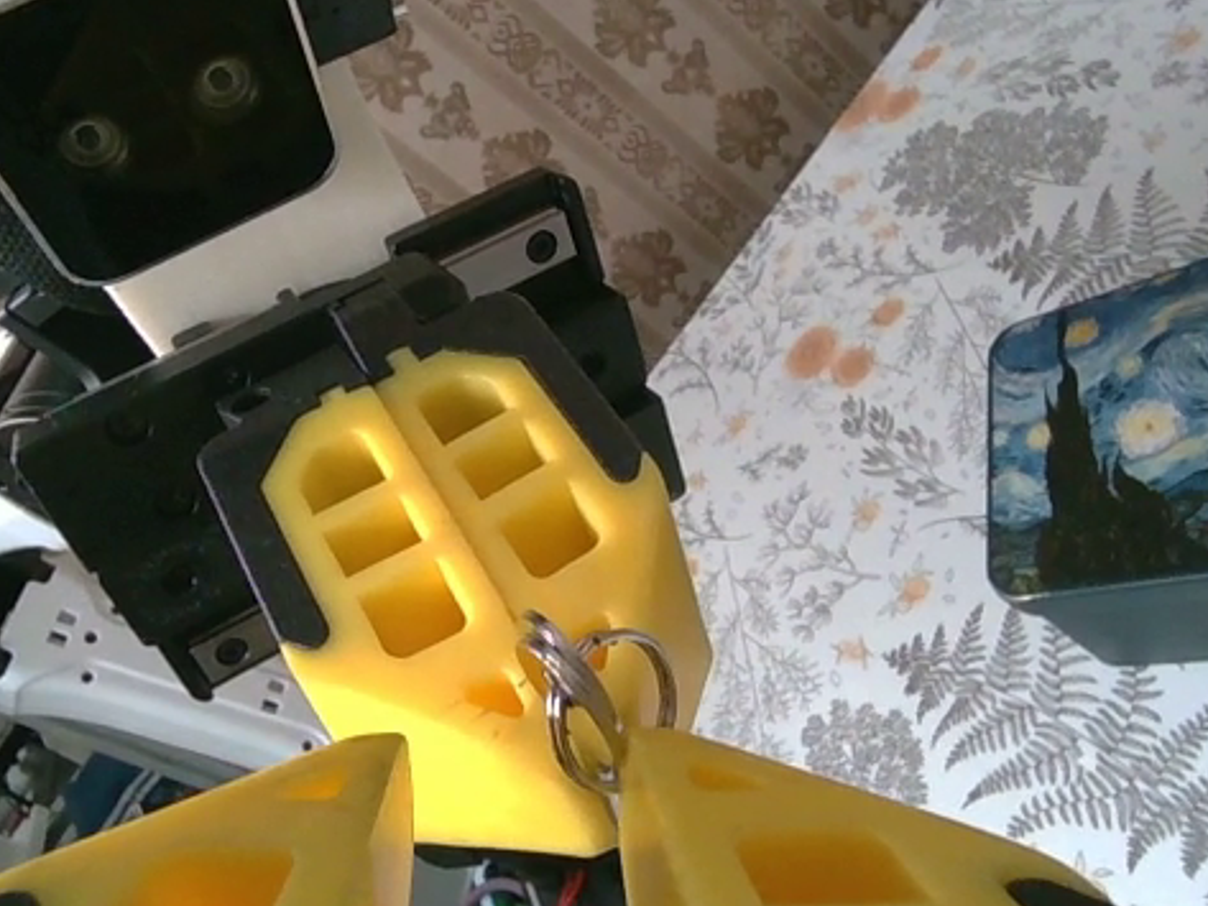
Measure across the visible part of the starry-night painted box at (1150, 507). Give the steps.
True size ~ 14.6 cm
Endpoints: (1150, 282), (1150, 662)
Apparent size = 662 - 282 = 380 px
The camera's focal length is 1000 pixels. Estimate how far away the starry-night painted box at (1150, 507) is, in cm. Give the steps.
Depth = focal length * true size / apparent size = 1000 * 14.6 / 380 = 38.4 cm
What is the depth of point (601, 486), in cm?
11.9
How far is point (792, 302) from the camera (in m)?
0.68
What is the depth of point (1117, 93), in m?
0.55
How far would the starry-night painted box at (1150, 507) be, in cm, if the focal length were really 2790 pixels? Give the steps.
Depth = focal length * true size / apparent size = 2790 * 14.6 / 380 = 107.2 cm
